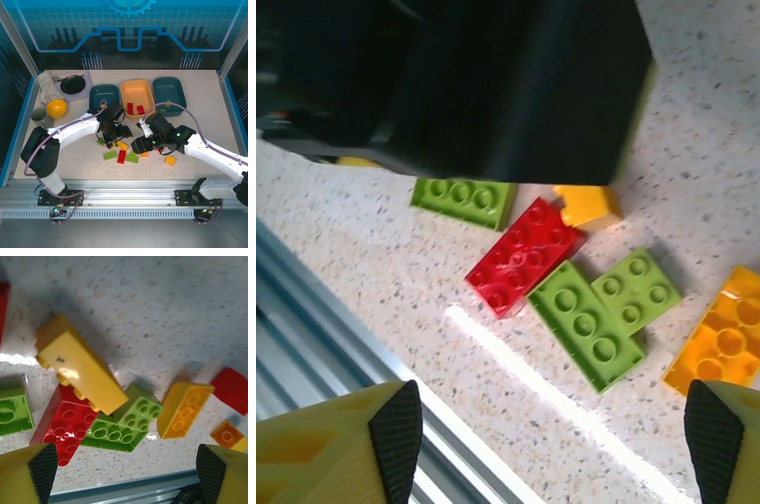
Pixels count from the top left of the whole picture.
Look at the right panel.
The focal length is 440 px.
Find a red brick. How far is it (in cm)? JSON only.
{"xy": [523, 256], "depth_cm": 23.3}
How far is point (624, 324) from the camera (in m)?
0.210
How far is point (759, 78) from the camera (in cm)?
21.6
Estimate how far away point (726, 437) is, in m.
0.074
